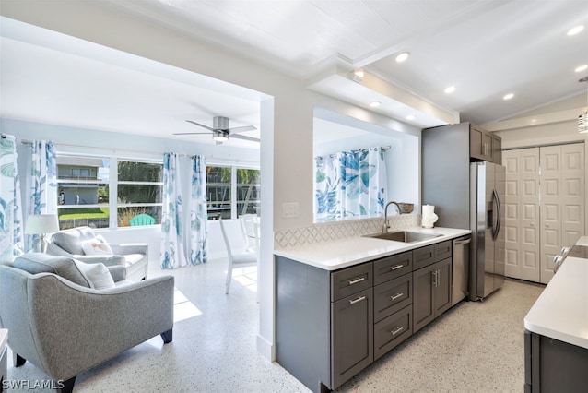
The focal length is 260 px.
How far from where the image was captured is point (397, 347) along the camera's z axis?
2295mm

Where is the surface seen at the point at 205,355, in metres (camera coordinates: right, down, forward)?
(-0.74, 1.32, 2.19)

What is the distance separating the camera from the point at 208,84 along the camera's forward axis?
194 cm

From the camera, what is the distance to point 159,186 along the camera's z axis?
5177 mm

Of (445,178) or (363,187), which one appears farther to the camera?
(363,187)

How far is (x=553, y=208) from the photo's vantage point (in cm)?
374

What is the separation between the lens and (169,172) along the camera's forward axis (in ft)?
16.0

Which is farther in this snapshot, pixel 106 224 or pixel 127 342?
pixel 106 224

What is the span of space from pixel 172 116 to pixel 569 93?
538 cm

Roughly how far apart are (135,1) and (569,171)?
5.14m

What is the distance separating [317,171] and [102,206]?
403 centimetres

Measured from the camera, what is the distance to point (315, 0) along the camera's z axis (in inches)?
60.0

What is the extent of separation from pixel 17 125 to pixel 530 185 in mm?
7477

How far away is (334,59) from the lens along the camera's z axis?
204 centimetres

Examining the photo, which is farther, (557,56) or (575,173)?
(575,173)

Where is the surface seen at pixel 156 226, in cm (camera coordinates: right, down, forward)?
(-262, 57, 501)

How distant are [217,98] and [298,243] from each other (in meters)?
1.85

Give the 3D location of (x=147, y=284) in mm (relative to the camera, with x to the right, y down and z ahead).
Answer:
(-1208, 729, 2185)

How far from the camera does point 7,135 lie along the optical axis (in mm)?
3582

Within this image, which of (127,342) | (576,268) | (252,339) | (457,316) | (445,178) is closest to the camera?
(576,268)

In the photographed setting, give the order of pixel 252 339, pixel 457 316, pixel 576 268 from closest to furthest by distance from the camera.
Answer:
pixel 576 268, pixel 252 339, pixel 457 316

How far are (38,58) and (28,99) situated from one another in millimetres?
1280

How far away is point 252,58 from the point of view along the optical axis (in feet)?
6.52
